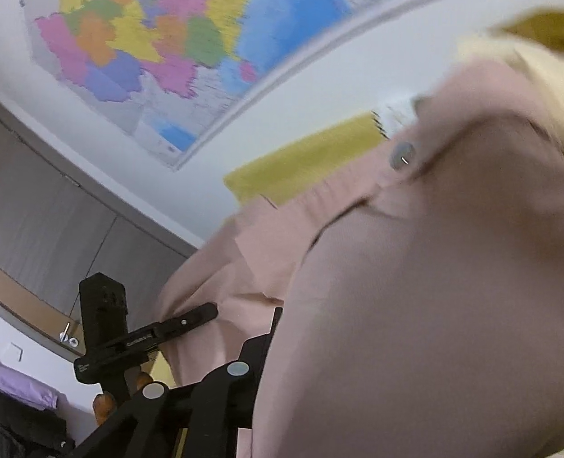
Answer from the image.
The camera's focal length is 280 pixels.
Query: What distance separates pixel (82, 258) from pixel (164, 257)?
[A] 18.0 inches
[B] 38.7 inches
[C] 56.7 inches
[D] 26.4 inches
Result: A
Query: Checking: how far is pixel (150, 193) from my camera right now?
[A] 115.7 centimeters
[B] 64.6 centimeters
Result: A
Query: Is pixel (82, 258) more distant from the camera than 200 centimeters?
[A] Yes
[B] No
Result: B
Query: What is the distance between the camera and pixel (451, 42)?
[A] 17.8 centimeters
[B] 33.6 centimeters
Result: A
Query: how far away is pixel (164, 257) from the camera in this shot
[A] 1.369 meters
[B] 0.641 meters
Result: A
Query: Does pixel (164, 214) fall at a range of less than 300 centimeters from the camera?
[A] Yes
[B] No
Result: A
